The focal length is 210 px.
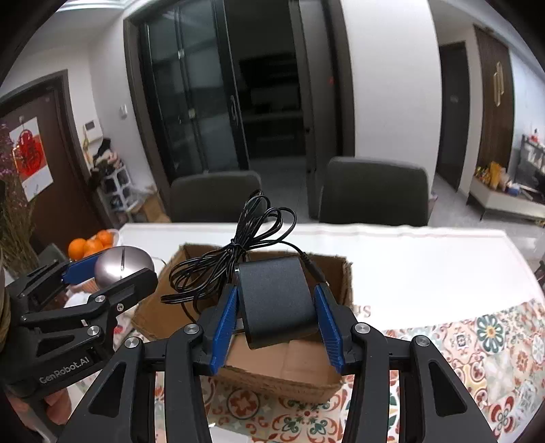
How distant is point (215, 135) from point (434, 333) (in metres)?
1.56

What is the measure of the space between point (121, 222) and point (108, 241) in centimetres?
143.9

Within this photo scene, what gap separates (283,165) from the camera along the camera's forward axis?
9.727ft

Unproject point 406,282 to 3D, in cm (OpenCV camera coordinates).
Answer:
(25.8, 9.5, 35.1)

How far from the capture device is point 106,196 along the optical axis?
144.9 centimetres

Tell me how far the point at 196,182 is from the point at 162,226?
188mm

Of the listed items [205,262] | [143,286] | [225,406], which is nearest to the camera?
[143,286]

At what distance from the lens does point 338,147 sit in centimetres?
134.7

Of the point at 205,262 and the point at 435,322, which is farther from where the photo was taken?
the point at 435,322

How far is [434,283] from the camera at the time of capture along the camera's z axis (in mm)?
332

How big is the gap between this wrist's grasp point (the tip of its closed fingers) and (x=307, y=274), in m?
0.12

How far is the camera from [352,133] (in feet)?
3.51

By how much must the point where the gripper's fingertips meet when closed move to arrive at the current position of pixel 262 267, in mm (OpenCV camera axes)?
(-9, -17, -6)

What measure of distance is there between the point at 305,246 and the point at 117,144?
1898 mm

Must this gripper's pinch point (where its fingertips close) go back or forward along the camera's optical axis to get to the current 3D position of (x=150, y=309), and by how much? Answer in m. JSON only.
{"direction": "forward", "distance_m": 0.085}

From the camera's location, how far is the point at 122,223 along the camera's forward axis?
1583 mm

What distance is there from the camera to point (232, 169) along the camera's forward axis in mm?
1499

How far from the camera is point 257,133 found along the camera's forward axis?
300.7 centimetres

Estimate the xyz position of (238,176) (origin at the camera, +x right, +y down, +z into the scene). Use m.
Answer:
(-0.111, -0.175, 0.610)

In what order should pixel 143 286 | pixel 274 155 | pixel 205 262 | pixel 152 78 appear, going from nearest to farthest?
1. pixel 143 286
2. pixel 205 262
3. pixel 152 78
4. pixel 274 155

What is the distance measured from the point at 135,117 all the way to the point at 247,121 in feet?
6.68

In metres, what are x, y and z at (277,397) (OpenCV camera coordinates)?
(0.002, 0.226, 0.229)

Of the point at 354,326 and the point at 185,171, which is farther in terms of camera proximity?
the point at 185,171

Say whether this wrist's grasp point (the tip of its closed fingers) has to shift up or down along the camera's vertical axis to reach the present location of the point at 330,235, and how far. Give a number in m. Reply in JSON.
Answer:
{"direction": "up", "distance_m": 0.034}

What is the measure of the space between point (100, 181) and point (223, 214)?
1613 mm

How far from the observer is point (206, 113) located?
1239 millimetres
